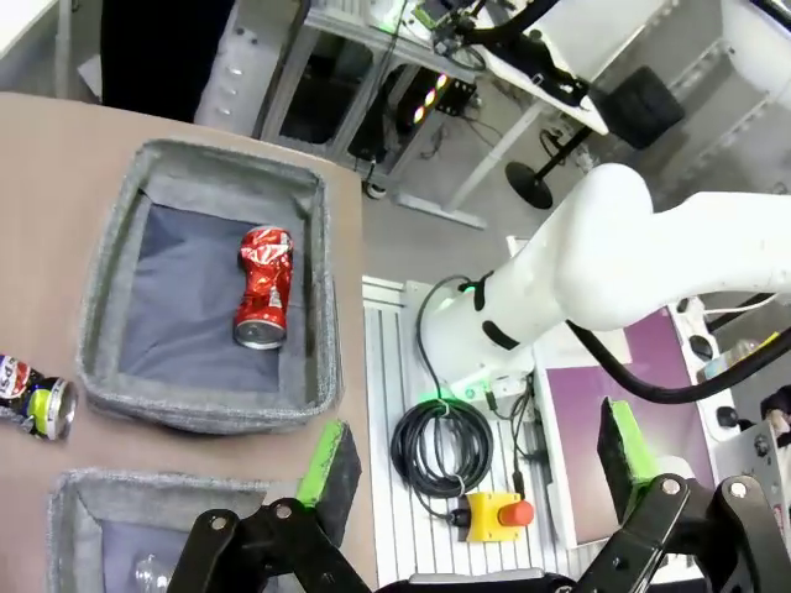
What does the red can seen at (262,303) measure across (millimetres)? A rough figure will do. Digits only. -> 43
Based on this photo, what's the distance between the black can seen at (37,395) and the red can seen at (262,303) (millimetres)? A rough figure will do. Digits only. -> 226
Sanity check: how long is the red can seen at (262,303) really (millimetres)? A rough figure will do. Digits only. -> 129
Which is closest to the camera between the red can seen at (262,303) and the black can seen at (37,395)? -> black can
